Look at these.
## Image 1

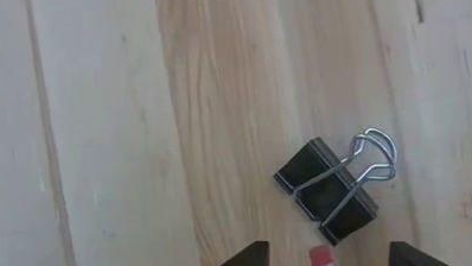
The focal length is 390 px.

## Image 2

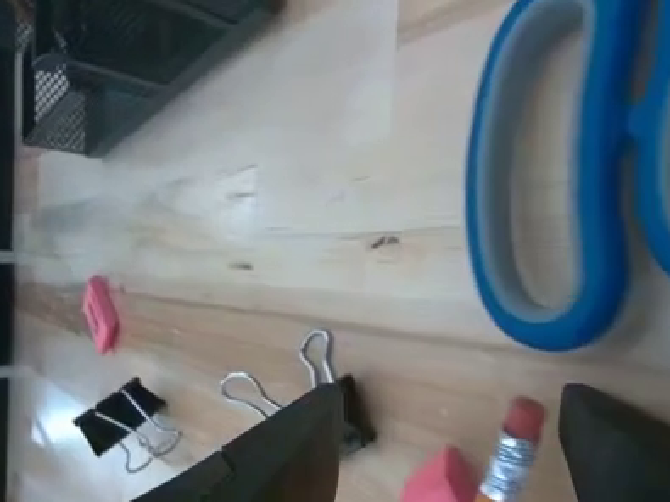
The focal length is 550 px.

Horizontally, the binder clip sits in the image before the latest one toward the right.
